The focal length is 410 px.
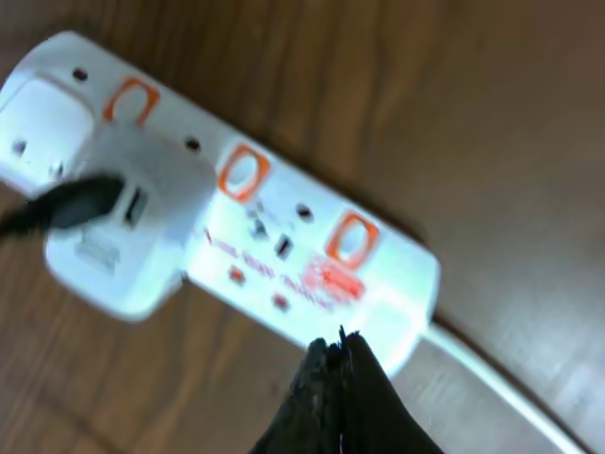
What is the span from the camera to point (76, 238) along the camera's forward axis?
154 mm

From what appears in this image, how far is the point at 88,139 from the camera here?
0.172 m

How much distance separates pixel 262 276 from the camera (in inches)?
7.22

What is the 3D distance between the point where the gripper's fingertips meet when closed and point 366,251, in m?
0.087

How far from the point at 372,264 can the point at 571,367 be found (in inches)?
4.49

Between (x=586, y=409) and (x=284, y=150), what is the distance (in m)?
0.194

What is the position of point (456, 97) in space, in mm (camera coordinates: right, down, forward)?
(68, -57, 176)

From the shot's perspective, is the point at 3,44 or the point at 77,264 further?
the point at 3,44

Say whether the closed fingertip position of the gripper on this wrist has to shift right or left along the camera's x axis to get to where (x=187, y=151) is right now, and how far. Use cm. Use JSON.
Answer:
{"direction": "left", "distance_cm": 4.8}

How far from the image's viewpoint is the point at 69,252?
15.5 centimetres

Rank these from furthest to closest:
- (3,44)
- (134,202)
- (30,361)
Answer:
1. (30,361)
2. (3,44)
3. (134,202)

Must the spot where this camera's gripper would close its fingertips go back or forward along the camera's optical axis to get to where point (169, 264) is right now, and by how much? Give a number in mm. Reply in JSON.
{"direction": "forward", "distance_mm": 59}

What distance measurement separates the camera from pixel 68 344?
0.744 ft

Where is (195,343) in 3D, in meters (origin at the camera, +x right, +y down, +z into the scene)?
(-0.055, 0.061, 0.216)

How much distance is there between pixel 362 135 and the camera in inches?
7.27

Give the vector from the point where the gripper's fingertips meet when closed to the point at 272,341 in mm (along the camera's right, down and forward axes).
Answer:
(-20, 23, 114)

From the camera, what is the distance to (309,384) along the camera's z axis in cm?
7.6

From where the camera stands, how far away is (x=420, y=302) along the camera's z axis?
0.171 meters

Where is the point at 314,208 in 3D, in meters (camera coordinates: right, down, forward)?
(0.005, -0.008, 0.174)

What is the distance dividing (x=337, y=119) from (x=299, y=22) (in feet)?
0.148

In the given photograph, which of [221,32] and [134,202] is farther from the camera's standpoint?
[221,32]

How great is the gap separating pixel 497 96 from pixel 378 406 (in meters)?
0.155

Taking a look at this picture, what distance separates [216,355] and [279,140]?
114 mm

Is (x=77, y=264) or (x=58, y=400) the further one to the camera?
(x=58, y=400)

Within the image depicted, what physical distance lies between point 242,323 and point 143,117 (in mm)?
107

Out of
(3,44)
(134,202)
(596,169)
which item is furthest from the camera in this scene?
(3,44)

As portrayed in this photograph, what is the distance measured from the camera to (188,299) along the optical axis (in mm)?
212
